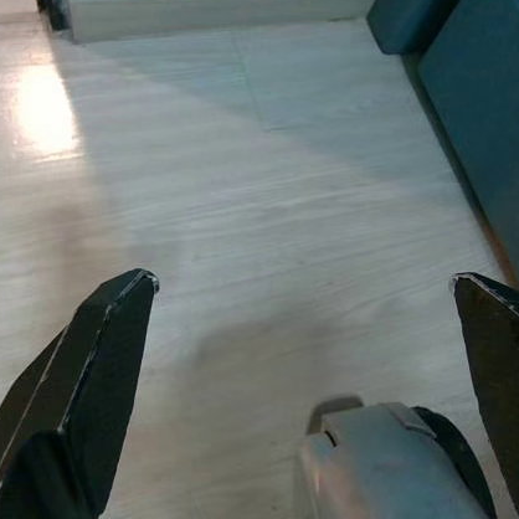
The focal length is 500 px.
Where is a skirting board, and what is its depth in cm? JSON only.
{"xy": [112, 15], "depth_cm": 66.0}
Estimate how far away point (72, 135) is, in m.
0.629
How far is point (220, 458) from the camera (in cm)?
51.1
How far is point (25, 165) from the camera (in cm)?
59.9
